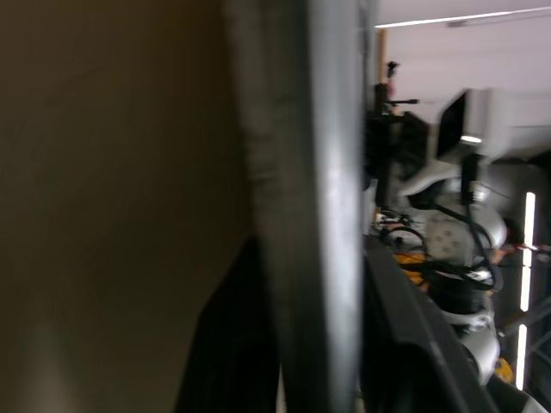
(1) depth of the point at (381, 343)
[cm] Return JSON.
Solution: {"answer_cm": 6}
(2) Is the point at (228, 287) more than 10 centimetres from where the picture was taken? Return JSON.
Solution: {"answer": false}
(3) Judging from the image, how far is the point at (229, 308) from the point at (378, 268), in cm? Return JSON.
Solution: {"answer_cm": 3}
(4) how far away is the point at (381, 343) from the point at (242, 309)
[cm] Return JSON.
Solution: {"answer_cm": 3}
(5) Need depth of the point at (242, 309) from the camera. [cm] Return JSON.
Solution: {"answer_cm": 6}
(6) If I drew a straight line from the point at (389, 270) to the point at (228, 287), how long would it be, in cm? Return JSON.
Solution: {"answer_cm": 3}
(7) From the camera, how far is the point at (229, 308), in cm? Return JSON.
Solution: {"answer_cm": 6}
